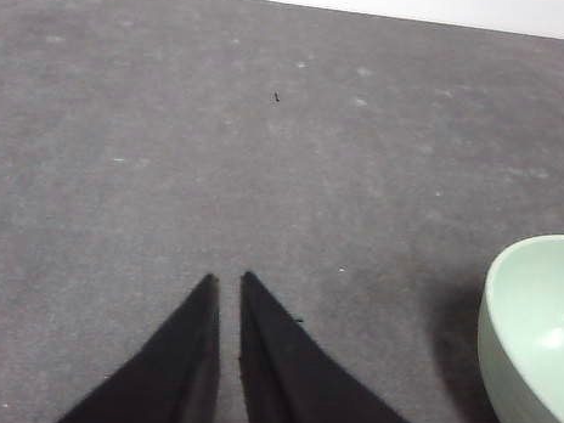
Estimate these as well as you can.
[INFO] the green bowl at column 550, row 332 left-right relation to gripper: Right.
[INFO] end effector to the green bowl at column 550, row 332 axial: 12 centimeters.
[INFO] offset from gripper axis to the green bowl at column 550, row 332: Right 16 centimeters, down 11 centimeters.
